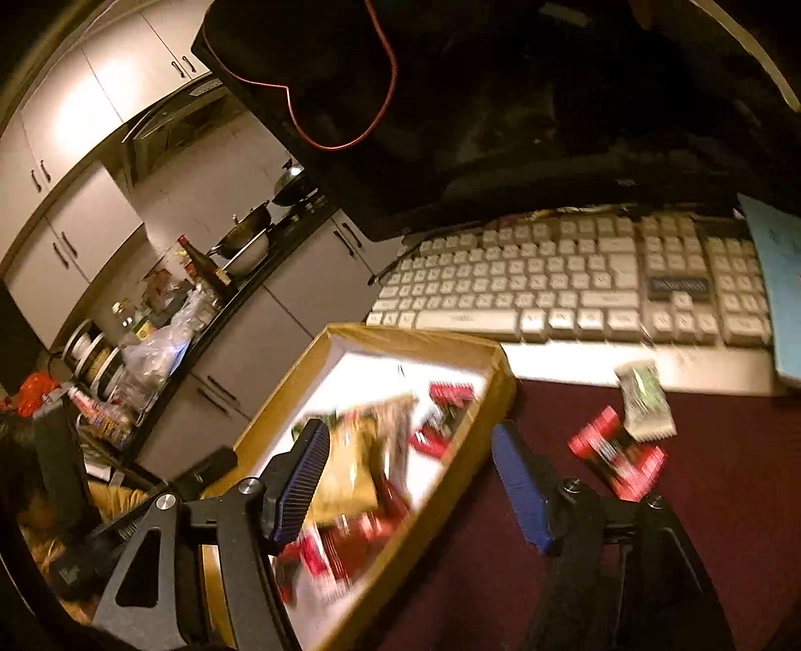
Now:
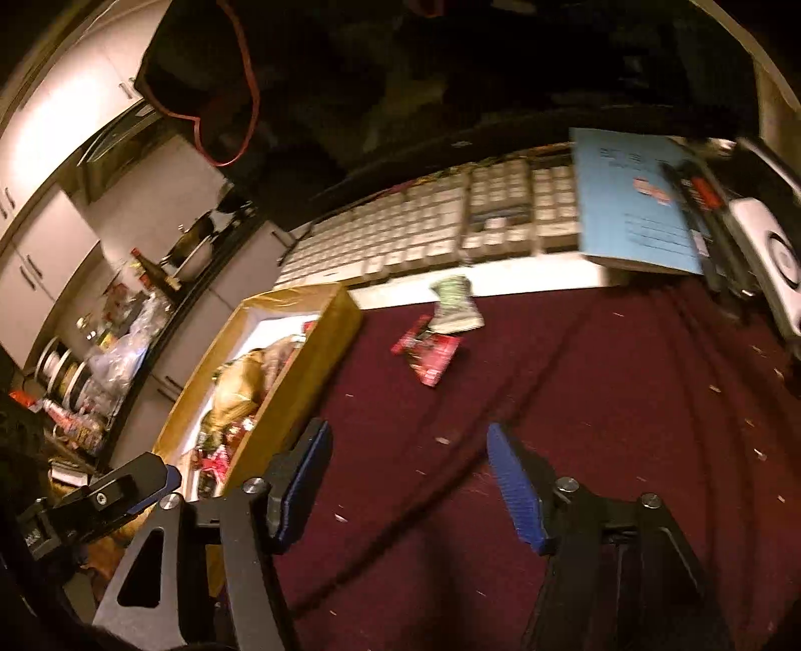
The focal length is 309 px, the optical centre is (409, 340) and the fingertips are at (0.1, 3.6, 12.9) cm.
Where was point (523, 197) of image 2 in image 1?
[704, 271]
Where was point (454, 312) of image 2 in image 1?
[654, 415]
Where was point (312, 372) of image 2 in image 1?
[463, 468]
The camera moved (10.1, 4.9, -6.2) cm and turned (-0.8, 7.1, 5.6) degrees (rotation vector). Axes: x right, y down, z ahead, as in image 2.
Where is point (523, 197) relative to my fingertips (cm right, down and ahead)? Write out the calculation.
In image 1: (704, 271)
Lens distortion: too large to triangulate
Depth by eye: about 23.7 cm
Right of the camera: about 10.1 cm
Down from the camera: about -12.7 cm
From the fingertips = (right, down, depth) - fingertips = (10.1, -12.7, 23.7) - (0.1, 3.6, 12.9) = (10.0, -16.3, 10.8) cm
Is that point where the fingertips would close? no
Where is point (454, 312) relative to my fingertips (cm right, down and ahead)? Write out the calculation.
In image 1: (654, 415)
Lens distortion: too large to triangulate
Depth by eye: about 22.3 cm
Right of the camera = (x - centre x) * depth / focal length = (454 - 409) * 22.3 / 309 = 3.2 cm
Down from the camera = (y - centre y) * depth / focal length = (312 - 340) * 22.3 / 309 = -2.0 cm
From the fingertips = (right, down, depth) - fingertips = (3.2, -2.0, 22.3) - (0.1, 3.6, 12.9) = (3.1, -5.6, 9.4) cm
Is that point where the fingertips would close? no
